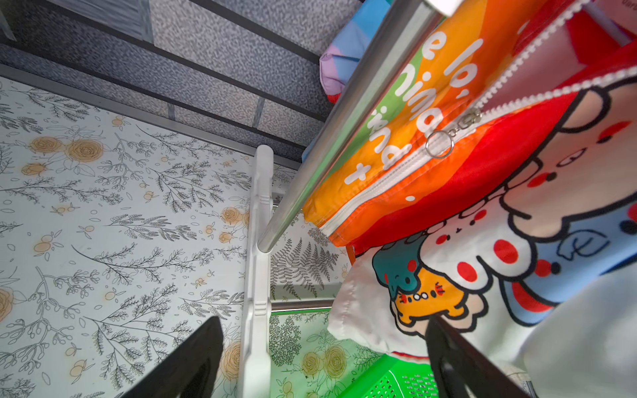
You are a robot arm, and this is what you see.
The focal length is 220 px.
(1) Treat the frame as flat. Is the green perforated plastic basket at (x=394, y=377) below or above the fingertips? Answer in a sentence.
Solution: The green perforated plastic basket at (x=394, y=377) appears below the fingertips in the frame.
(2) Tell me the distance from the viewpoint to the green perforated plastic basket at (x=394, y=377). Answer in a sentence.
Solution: Its depth is about 36.1 centimeters.
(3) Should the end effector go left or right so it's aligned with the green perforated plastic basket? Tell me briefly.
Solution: The green perforated plastic basket? right.
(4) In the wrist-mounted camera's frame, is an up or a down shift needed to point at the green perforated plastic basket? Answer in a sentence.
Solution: Go down to aim at the green perforated plastic basket.
